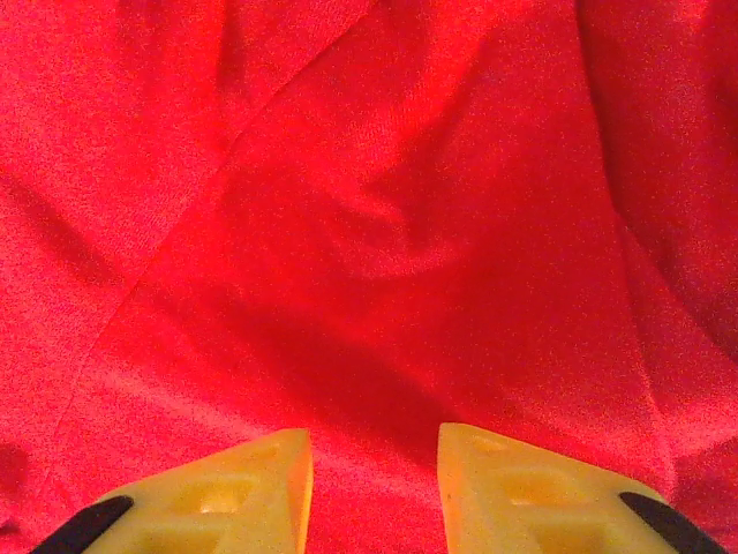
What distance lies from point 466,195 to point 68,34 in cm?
9.4

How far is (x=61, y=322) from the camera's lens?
0.403ft

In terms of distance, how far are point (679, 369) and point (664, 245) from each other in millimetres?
30

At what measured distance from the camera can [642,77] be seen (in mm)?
81

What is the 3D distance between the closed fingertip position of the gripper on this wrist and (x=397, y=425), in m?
0.022

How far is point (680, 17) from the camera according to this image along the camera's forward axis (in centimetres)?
7.6

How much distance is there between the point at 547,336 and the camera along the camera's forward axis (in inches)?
3.91

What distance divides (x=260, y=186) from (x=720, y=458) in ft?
0.406

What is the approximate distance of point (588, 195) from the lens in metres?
0.089

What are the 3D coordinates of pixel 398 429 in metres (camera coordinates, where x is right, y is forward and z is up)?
(0.007, 0.115, -0.039)

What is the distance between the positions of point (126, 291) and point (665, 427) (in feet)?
0.451

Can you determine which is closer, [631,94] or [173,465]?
[631,94]

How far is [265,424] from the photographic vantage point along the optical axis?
0.120 metres

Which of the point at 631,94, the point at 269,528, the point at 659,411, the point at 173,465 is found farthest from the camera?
the point at 173,465

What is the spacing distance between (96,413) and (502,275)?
12.0 centimetres

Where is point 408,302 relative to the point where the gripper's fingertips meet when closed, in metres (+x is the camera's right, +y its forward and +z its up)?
(0.008, 0.010, 0.030)

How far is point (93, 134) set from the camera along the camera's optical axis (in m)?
0.105

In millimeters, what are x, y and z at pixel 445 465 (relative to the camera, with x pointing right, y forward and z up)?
(15, 87, -36)

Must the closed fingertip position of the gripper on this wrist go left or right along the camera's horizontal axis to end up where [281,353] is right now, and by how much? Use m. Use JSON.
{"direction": "left", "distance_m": 0.023}

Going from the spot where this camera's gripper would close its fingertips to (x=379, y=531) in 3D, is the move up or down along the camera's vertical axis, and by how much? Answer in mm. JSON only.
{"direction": "down", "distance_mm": 37}

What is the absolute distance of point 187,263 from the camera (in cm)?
11.2

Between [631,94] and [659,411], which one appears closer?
[631,94]

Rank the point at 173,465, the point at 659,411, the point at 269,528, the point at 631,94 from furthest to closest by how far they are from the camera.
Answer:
the point at 173,465, the point at 659,411, the point at 631,94, the point at 269,528

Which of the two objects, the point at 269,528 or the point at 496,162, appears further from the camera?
the point at 496,162

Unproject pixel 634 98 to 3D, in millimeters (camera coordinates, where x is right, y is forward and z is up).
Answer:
(49, 83, 33)

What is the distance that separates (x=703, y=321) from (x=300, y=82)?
99mm

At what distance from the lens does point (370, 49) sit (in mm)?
88
